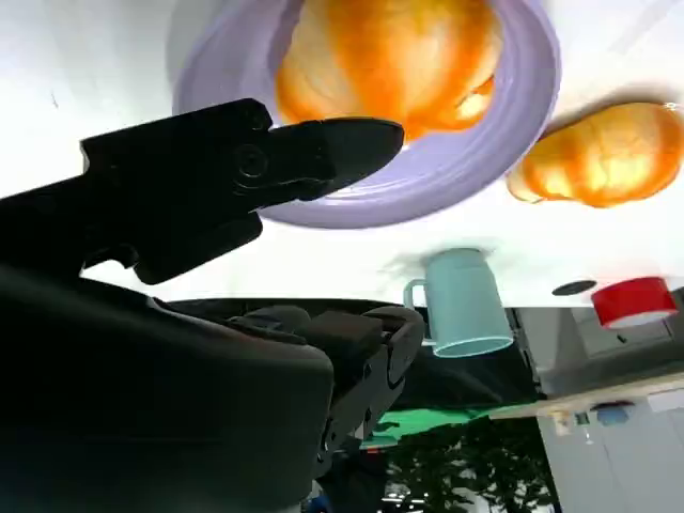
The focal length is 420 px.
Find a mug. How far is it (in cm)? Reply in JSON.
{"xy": [468, 323], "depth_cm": 39.5}
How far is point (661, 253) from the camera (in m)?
0.487
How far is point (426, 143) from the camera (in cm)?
26.2
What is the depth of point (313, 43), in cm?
16.4
